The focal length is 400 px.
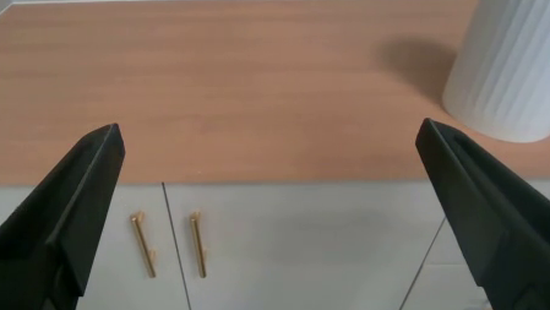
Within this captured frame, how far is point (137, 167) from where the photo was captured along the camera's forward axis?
489 mm

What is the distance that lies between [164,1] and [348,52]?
47.5cm

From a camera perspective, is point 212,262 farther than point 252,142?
Yes

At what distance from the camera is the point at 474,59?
535 millimetres

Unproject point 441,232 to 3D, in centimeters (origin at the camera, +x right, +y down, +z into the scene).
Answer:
(25.3, 11.8, 63.0)

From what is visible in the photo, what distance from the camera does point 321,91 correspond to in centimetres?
63.5

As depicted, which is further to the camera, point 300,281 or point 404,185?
point 300,281

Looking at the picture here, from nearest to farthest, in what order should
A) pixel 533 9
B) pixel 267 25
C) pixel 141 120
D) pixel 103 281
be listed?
pixel 533 9, pixel 141 120, pixel 103 281, pixel 267 25

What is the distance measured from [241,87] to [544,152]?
0.43 m

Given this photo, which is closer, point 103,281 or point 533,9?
point 533,9

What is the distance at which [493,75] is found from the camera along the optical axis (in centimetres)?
52.0

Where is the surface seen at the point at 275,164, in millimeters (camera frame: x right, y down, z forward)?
(-1, 12, 504)

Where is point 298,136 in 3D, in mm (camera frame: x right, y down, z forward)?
(30, -25, 547)

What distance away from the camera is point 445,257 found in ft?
2.24

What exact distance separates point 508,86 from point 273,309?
0.56 meters

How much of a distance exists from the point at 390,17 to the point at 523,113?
0.43m

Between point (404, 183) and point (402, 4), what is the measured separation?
57.7 cm

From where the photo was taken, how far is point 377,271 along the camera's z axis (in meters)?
0.70

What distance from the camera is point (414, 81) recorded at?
0.67 meters

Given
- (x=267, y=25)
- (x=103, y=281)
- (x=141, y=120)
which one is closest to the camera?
(x=141, y=120)

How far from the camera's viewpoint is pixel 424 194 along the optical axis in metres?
0.56

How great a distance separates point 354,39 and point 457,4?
332 mm

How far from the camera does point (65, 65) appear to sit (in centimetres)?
68.7
